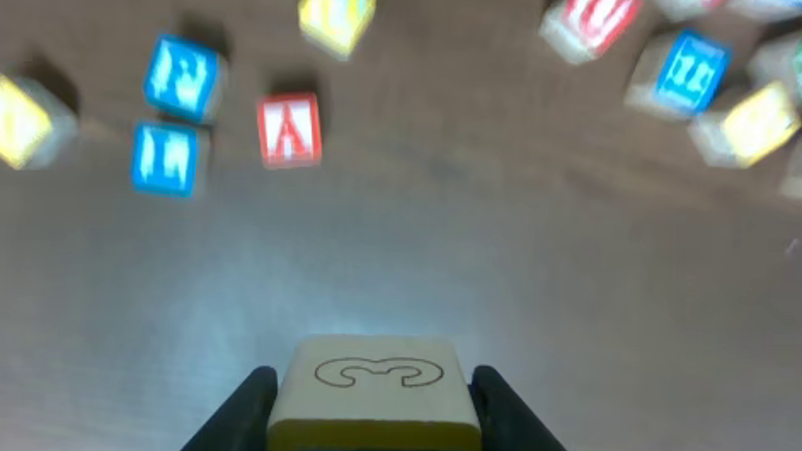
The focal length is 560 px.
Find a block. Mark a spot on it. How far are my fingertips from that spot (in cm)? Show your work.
Where the fingertips would meet: at (357, 400), depth: about 9.5 cm
Block: at (372, 419), depth: about 7.2 cm
Ahead = object depth - fingertip depth = 7.2 - 9.5 = -2.3 cm
Right of the fingertips: about 0.2 cm
Down from the fingertips: about -0.6 cm
Distance = sqrt(ahead^2 + right^2 + down^2) = sqrt((-2.3)^2 + 0.2^2 + (-0.6)^2) = 2.4 cm
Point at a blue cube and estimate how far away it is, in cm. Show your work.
Location: (167, 145)
Opposite edges: (165, 195), (173, 125)
Apparent span = sqrt((173 - 165)^2 + (195 - 125)^2) = 70 px
Physical span: about 3.5 cm
Depth = focal length * physical span / apparent span = 560 * 3.5 / 70 = 28.0 cm
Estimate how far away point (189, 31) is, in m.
0.294
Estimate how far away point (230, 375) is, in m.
0.323
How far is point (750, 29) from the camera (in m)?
0.309
